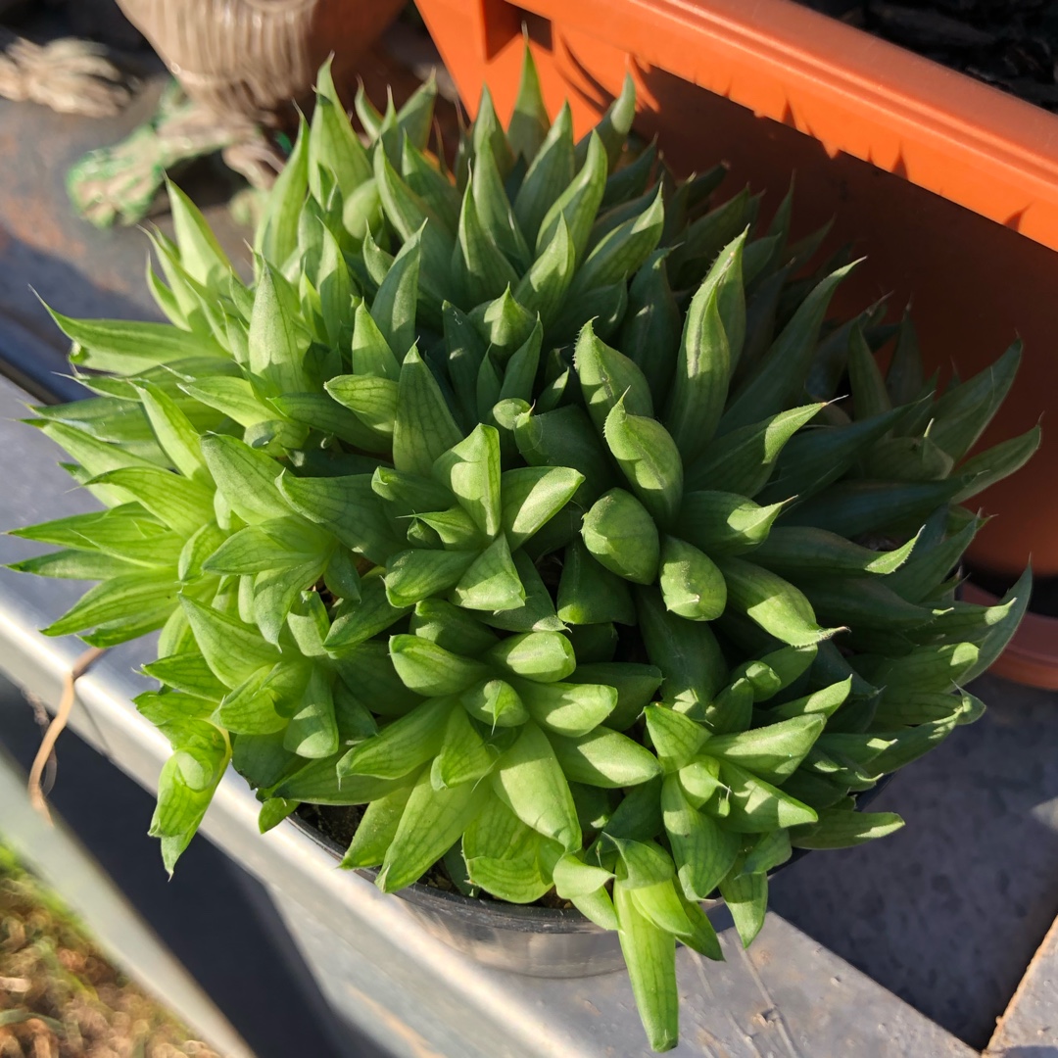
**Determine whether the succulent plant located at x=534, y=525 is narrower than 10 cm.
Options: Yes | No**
No

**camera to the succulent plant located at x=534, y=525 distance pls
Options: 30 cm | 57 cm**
30 cm

